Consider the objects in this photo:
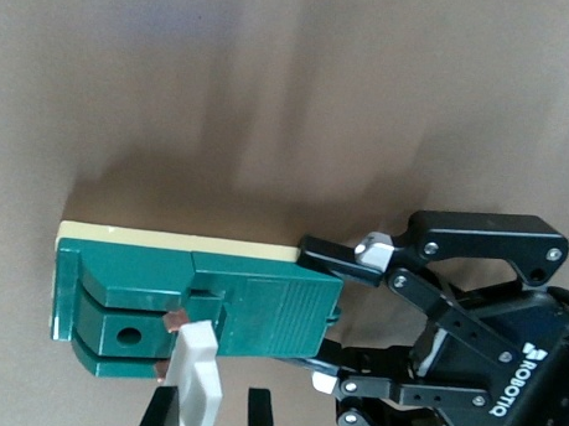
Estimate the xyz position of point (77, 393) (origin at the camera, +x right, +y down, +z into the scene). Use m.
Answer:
(-0.104, 0.090, 0.228)

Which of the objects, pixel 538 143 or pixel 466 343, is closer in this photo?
pixel 466 343

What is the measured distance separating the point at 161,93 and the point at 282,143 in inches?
2.07

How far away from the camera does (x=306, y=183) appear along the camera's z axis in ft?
0.701

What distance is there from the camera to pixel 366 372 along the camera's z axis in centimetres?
22.9

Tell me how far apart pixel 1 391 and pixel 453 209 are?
237 millimetres

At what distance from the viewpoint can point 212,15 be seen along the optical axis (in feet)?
0.570

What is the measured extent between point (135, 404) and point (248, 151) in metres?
0.147

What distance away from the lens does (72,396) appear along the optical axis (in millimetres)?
228

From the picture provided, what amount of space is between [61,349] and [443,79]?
209 millimetres

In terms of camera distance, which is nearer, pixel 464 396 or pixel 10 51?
pixel 10 51

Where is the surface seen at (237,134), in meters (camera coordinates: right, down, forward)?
(-0.019, -0.032, 0.195)

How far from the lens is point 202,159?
195mm

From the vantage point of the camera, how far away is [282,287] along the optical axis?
197 millimetres

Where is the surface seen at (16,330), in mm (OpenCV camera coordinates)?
(-121, 53, 204)

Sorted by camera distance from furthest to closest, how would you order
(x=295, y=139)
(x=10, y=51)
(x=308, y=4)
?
(x=295, y=139) > (x=308, y=4) > (x=10, y=51)

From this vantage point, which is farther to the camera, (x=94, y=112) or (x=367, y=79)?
(x=367, y=79)

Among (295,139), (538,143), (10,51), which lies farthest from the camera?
(538,143)

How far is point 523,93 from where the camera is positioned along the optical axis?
0.224 metres

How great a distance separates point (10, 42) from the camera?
159 mm

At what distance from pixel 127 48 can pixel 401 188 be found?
13.3cm

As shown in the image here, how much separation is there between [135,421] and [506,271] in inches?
8.58

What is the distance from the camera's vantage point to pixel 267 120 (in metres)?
0.196
